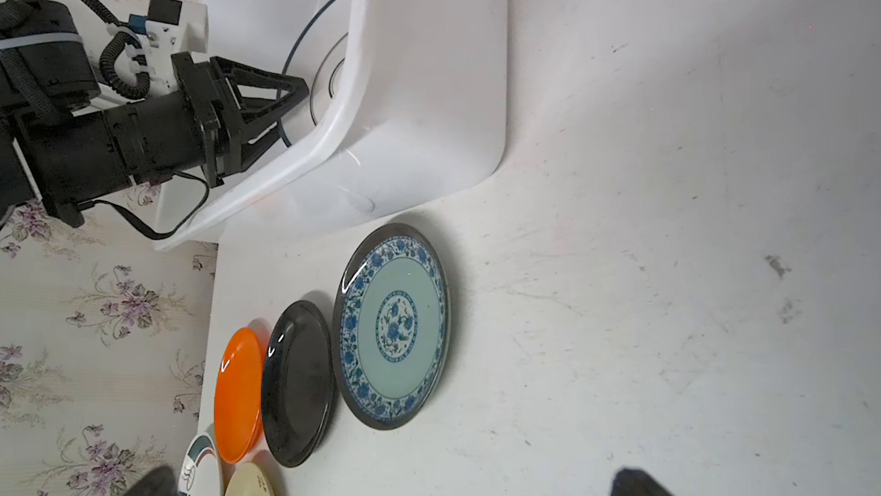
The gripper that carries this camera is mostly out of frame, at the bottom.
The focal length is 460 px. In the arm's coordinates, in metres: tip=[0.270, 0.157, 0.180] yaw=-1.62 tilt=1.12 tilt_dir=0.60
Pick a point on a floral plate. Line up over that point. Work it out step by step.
Floral plate: at (393, 293)
Spot straight below the gripper: (709, 448)
Gap right in the image ≈ -0.214 m
Gap up in the image ≈ 0.100 m
Image right, in the arm's axes = (cos(yaw), sin(yaw)) = (cos(-1.62), sin(-1.62)) = (-0.049, -0.999)
Image up, in the arm's axes = (-sin(yaw), cos(yaw)) = (0.999, -0.049)
Move = gap right * image right + gap up * image up = -0.214 * (-0.049, -0.999) + 0.100 * (0.999, -0.049) = (0.110, 0.209) m
Goal = tip + move = (0.270, 0.157) + (0.110, 0.209) = (0.380, 0.366) m
Distance to move = sqrt(0.110^2 + 0.209^2) = 0.236 m
Lined up to begin with (within 0.02 m)? 0.236 >= 0.02, so no
